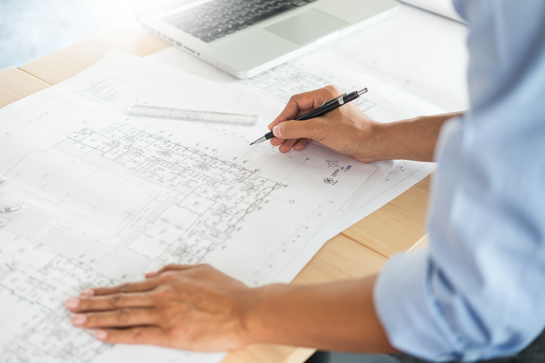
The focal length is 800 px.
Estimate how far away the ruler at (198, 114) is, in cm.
96.9
